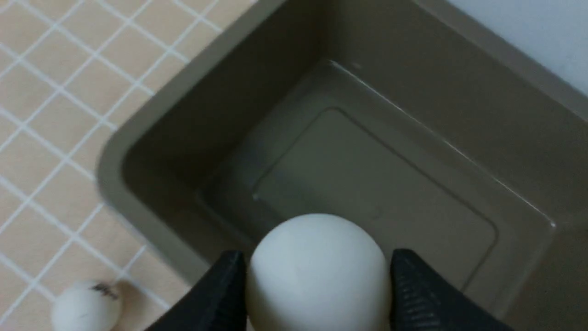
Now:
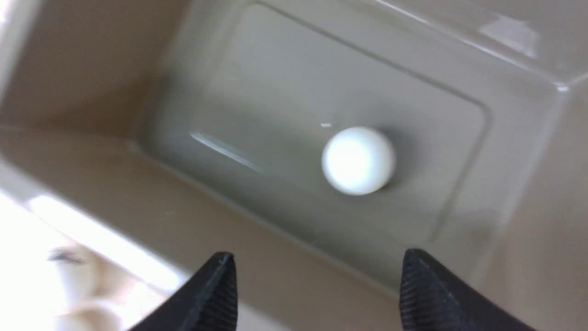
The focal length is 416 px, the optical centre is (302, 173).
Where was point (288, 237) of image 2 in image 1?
hidden
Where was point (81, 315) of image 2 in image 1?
out of view
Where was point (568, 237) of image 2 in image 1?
out of view
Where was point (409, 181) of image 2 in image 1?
hidden
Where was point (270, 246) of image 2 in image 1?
hidden
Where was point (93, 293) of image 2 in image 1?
out of view
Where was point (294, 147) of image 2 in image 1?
hidden
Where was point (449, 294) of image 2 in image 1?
on the gripper
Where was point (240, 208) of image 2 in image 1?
hidden
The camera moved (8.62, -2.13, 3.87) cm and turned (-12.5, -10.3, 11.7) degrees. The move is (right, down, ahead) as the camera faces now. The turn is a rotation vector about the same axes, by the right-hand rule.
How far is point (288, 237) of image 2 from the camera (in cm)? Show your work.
Match in image 1: hidden, so can't triangulate
Estimated depth ~ 26.7 cm
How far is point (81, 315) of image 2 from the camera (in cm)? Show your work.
Match in image 1: out of view, so can't triangulate
Estimated depth ~ 29.3 cm
